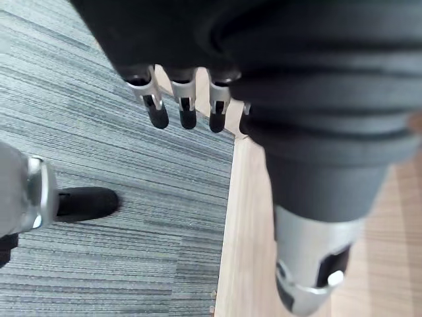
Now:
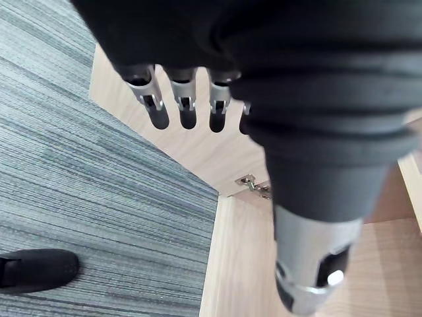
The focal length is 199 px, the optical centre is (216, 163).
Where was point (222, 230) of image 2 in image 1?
[240, 169]
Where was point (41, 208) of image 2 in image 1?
[77, 153]
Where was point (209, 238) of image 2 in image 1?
[228, 178]
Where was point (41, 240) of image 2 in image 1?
[82, 179]
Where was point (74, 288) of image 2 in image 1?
[117, 217]
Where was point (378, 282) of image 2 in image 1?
[393, 208]
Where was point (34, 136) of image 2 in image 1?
[56, 89]
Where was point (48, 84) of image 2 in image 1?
[57, 35]
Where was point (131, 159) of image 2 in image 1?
hidden
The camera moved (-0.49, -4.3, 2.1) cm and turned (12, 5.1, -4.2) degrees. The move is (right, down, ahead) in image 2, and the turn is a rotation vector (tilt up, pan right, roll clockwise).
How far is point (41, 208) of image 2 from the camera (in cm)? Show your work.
In image 1: (77, 153)
Lens distortion: small
With the camera's turn undone = (77, 153) rotated by (-12, -5.1, 4.2) degrees = (47, 184)
Parallax in y = 184 - 208 = -24 px
Pixels from centre = 184 - 163 = 21 px
Depth = (focal length × move down - pixels from centre × move ahead) / parallax = (199 × (-4.3) - 21 × 2.1) / (-24) = (-855.7 - 44.1) / (-24) = -899.8 / (-24) = 37.5 cm
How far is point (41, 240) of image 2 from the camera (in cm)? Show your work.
In image 1: (82, 179)
Lens distortion: small
With the camera's turn undone = (82, 179) rotated by (-12, -5.1, 4.2) degrees = (46, 213)
Parallax in y = 213 - 240 = -27 px
Pixels from centre = 213 - 163 = 50 px
Depth = (focal length × move down - pixels from centre × move ahead) / parallax = (199 × (-4.3) - 50 × 2.1) / (-27) = (-855.7 - 105) / (-27) = -960.7 / (-27) = 35.6 cm
